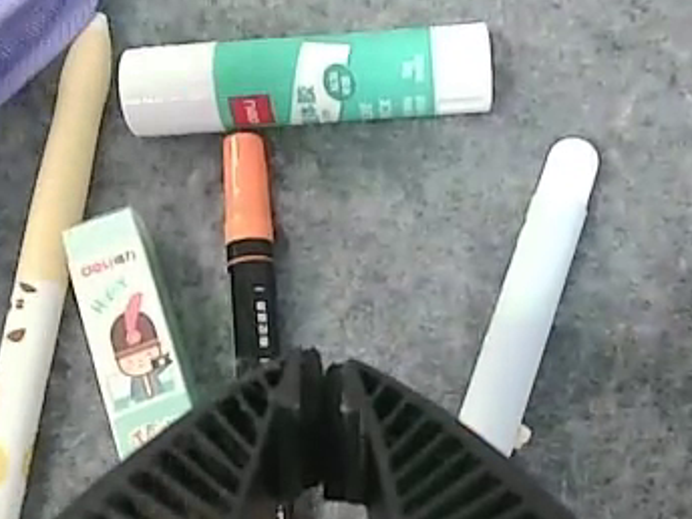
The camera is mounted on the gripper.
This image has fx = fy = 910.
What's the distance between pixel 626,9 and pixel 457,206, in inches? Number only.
2.5
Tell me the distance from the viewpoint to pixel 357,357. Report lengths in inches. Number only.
7.6
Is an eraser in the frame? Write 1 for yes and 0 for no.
1
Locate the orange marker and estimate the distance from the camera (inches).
250,234, 7.7 in
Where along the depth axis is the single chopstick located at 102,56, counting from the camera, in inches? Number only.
Not found
